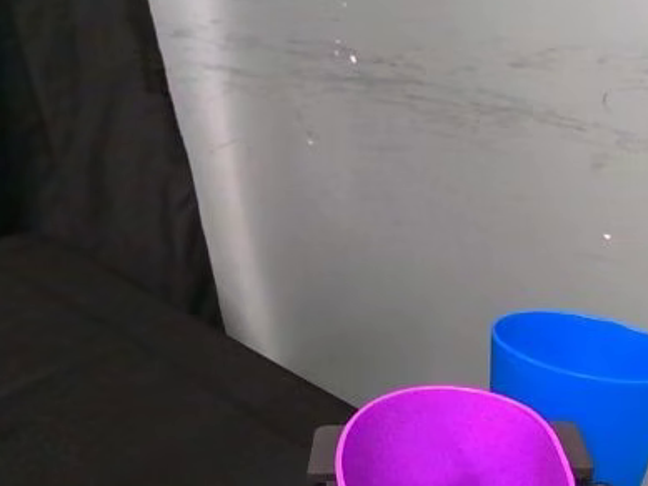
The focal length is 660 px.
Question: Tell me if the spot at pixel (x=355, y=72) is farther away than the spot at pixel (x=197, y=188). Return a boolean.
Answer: false

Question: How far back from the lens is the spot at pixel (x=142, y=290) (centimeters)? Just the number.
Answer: 66.6

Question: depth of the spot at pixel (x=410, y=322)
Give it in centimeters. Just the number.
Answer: 84.5

